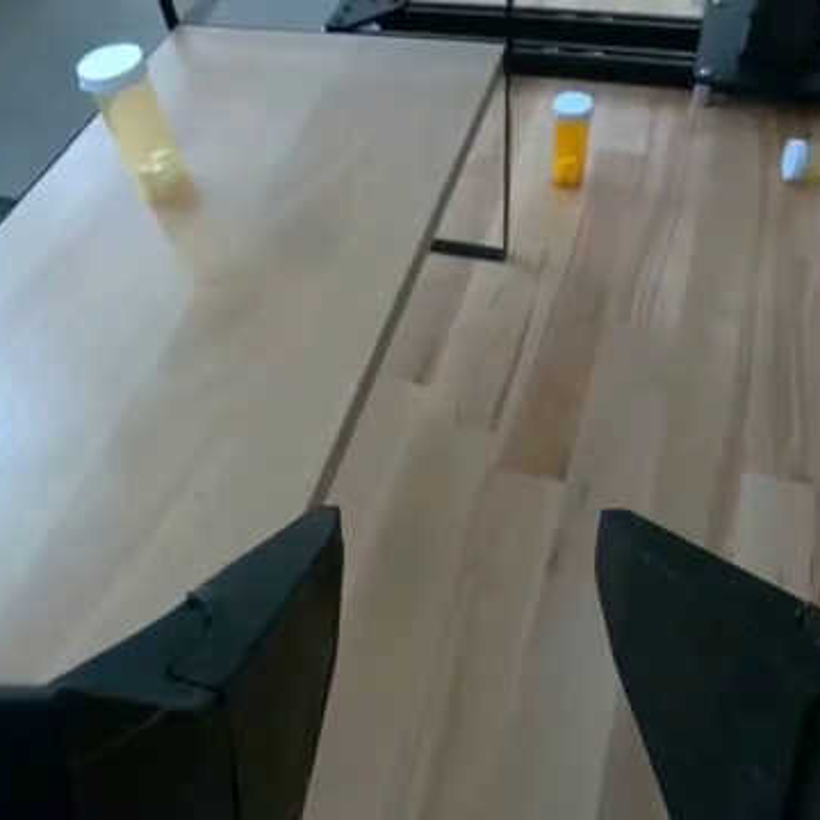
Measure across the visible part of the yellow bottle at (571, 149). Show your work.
Actual size ≈ 6.2 cm
Edge pixels: (570, 186), (573, 92)
Apparent size = √((573 − 570)² + (186 − 92)²) = 94 px
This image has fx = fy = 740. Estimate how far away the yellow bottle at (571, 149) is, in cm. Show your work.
Depth = focal length × actual size / apparent size = 740 × 6.2 / 94 = 48.8 cm
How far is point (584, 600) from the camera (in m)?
0.356
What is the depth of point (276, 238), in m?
0.310
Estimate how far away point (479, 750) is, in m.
0.324
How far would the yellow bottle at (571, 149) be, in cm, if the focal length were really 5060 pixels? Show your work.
Depth = focal length × actual size / apparent size = 5060 × 6.2 / 94 = 333.7 cm
